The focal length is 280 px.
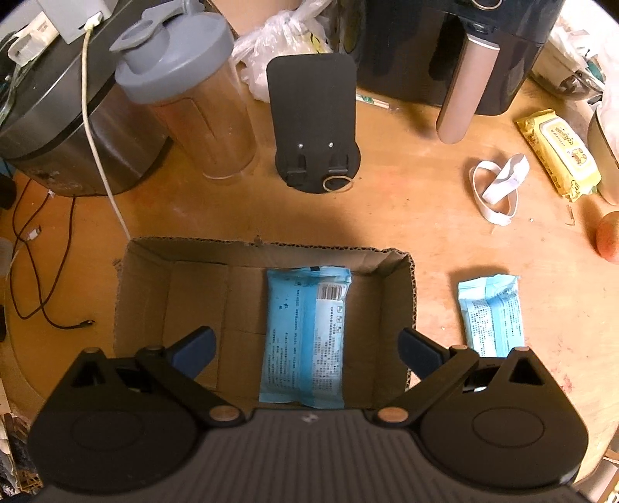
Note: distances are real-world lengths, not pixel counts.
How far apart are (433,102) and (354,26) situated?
136 millimetres

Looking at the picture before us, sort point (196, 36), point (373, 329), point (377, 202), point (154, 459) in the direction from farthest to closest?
point (377, 202), point (373, 329), point (196, 36), point (154, 459)

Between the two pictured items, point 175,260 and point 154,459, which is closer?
point 154,459

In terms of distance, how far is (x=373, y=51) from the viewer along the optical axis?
0.816ft

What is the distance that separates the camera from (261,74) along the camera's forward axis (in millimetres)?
268

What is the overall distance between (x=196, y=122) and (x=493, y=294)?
31.0 cm

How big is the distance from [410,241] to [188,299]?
0.227 meters

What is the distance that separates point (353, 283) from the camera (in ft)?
0.846

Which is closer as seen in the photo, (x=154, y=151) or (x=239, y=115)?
(x=239, y=115)

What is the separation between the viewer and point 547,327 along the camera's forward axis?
237 mm

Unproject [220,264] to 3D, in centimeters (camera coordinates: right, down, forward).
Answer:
(-8.4, 0.4, 27.1)

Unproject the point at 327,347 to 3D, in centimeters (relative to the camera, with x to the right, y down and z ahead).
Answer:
(1.7, 7.0, 22.2)

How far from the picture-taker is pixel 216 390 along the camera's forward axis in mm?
243

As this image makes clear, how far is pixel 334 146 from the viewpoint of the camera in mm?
225

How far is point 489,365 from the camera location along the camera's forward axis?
7.4 cm

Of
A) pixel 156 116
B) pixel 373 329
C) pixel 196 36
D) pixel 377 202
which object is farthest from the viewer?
pixel 377 202

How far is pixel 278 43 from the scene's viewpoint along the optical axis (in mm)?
240

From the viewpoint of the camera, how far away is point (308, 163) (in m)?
0.238

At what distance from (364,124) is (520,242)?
0.230 m

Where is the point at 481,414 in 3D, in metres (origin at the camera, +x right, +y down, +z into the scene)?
(0.038, 0.034, 0.048)

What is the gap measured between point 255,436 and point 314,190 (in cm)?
25.8

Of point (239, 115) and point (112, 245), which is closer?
point (239, 115)

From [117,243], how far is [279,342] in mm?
231
